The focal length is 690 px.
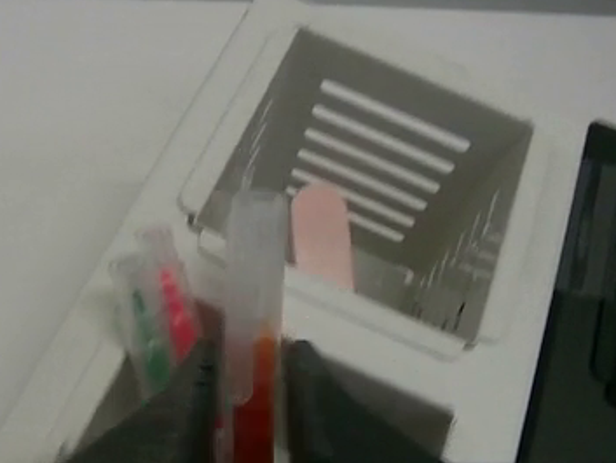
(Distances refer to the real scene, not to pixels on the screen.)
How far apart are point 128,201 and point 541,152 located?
7.28 inches

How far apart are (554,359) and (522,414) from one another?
0.057ft

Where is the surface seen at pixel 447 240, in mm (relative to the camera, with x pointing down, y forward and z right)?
(3, 242, 48)

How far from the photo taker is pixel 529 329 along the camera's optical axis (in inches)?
6.72

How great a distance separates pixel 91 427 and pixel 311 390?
5.8cm

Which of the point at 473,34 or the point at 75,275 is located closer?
the point at 75,275

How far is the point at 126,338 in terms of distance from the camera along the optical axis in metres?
0.147

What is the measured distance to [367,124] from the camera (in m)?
0.225

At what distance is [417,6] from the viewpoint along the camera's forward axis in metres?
0.423

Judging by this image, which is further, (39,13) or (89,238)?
(39,13)

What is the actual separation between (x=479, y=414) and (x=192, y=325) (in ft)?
0.223

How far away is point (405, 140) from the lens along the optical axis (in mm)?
225

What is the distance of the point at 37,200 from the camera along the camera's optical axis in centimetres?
30.1

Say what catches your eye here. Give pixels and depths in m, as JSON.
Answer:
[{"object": "white organiser", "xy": [393, 151], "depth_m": 0.231}]

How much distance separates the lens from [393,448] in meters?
0.087

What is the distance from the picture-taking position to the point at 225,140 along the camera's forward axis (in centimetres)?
17.9

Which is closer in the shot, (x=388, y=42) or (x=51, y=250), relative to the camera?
(x=388, y=42)

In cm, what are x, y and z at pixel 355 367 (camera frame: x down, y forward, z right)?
(3.1, 15.7, 1.1)
